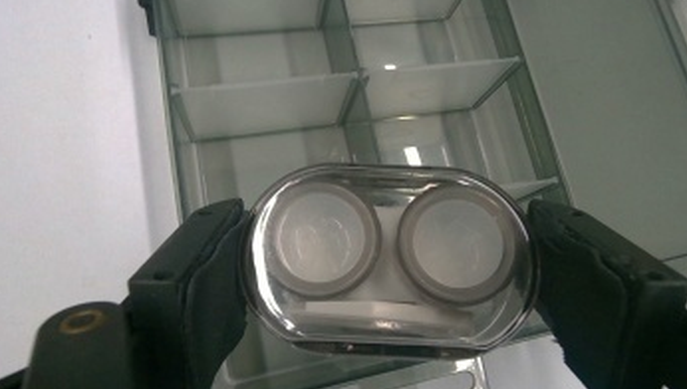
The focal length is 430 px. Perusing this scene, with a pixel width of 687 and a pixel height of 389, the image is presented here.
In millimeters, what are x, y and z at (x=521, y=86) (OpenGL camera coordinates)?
(69, 42, -166)

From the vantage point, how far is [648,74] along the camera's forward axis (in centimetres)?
22.0

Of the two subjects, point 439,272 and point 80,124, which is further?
point 80,124

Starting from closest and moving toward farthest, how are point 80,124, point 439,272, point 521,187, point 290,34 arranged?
point 439,272 < point 521,187 < point 80,124 < point 290,34

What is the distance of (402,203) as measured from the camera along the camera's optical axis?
0.087 metres

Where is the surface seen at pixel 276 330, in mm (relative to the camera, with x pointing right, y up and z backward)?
(-13, -26, -81)

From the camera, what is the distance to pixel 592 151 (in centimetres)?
19.9

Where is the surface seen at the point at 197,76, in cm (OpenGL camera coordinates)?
(-6.2, 5.0, -18.4)

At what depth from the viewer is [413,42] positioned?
206 mm

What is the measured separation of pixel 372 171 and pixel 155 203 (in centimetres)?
11.4

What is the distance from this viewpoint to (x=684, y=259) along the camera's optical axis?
193 mm

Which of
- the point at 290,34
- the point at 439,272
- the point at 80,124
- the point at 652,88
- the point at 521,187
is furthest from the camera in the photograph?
the point at 652,88

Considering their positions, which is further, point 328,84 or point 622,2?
point 622,2

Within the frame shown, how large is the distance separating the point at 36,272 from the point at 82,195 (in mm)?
32

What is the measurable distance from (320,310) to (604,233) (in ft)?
0.176

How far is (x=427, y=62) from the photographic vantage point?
0.205 meters

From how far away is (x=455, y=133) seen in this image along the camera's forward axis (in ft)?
0.647

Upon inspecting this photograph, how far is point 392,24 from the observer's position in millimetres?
206

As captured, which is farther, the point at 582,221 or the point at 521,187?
the point at 521,187

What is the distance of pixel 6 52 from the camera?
6.83 inches

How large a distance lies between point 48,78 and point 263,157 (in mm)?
91

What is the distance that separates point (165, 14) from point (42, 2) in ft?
0.236
